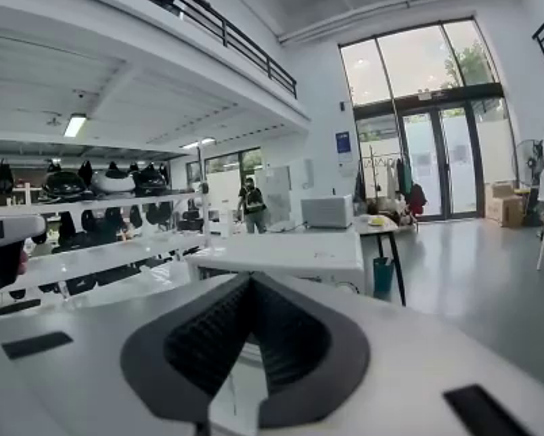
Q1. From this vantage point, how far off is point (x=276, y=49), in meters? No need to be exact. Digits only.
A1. 3.7

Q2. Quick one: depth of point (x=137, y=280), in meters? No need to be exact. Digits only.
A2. 1.8

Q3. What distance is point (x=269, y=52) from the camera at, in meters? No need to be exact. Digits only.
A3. 3.4

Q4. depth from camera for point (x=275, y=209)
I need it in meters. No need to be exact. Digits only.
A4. 4.8

